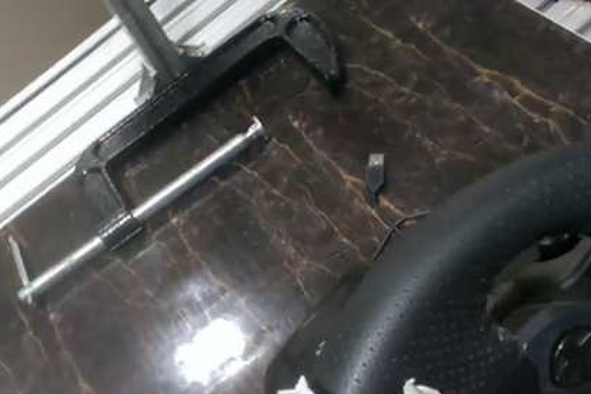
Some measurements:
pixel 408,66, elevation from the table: 0.0 cm
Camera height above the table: 46.4 cm
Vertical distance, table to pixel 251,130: 1.7 cm
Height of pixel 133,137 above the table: 2.1 cm
